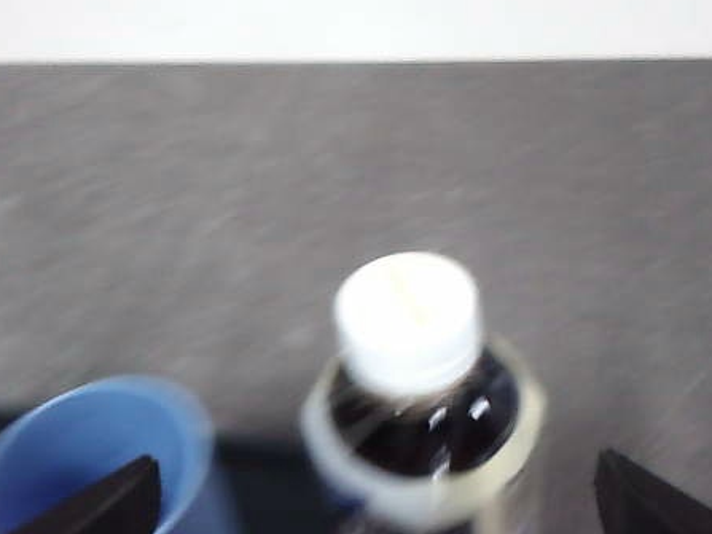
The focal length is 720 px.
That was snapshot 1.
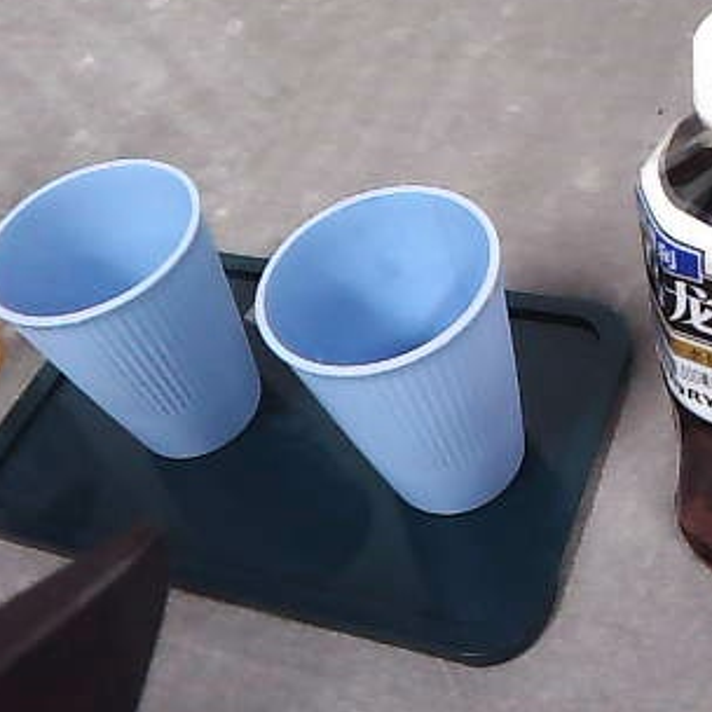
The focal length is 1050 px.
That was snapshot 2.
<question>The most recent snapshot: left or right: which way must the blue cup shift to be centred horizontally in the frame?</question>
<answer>right</answer>
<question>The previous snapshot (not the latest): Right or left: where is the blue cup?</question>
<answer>left</answer>
